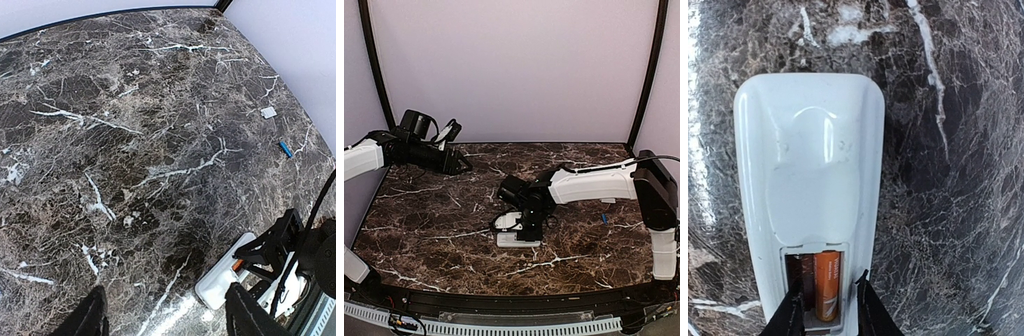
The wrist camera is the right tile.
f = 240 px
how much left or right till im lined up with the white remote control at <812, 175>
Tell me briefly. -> About 6 mm to the left.
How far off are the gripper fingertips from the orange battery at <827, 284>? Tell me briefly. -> Around 11 mm, I'd say.
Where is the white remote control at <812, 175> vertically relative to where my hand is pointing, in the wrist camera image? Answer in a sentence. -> Move 54 mm up.
